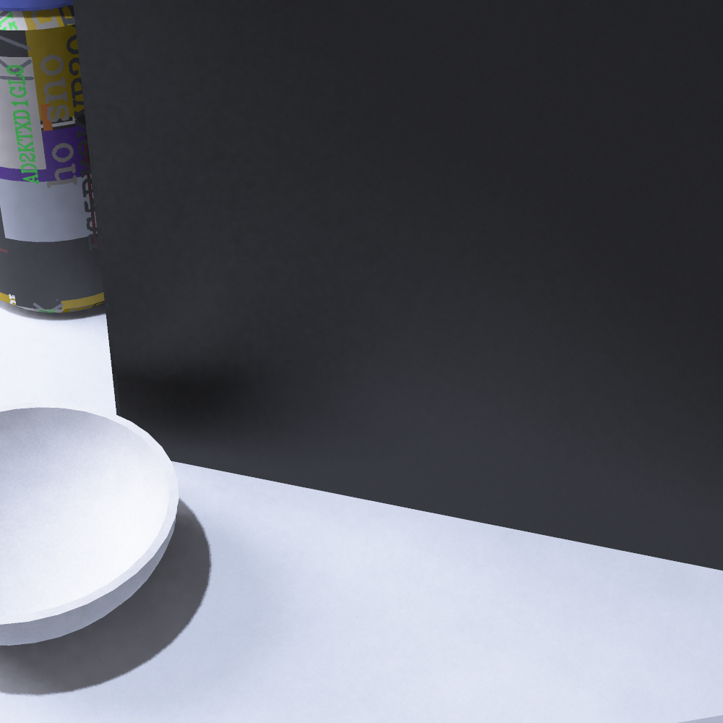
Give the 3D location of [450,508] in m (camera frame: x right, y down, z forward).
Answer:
(0.031, 0.052, 0.423)

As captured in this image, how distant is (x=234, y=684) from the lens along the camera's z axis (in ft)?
1.20

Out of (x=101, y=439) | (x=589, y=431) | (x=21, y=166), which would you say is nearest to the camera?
(x=589, y=431)

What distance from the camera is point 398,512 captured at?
1.397ft

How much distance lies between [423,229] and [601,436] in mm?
92

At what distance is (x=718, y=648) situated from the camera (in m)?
0.38

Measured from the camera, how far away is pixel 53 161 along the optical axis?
18.14 inches

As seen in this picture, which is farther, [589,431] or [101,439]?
[101,439]

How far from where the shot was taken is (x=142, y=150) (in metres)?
0.36

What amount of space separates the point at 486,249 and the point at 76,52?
0.597 feet

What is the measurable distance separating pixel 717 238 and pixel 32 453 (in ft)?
0.78

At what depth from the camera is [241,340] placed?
39.9 cm

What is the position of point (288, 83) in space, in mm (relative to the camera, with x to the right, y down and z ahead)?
(-20, -78, 339)

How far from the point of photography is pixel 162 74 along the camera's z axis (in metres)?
0.35

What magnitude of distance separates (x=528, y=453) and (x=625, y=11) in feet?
0.50

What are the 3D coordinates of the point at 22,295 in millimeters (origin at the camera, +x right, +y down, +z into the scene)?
(-140, -27, 498)

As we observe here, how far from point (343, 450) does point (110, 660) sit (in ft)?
0.34

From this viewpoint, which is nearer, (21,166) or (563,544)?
(563,544)

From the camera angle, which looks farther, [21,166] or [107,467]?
[21,166]

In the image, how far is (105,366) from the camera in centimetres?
48.3

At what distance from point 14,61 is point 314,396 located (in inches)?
6.46

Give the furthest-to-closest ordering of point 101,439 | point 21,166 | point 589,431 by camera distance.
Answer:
1. point 21,166
2. point 101,439
3. point 589,431

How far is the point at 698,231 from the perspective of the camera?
1.106 ft
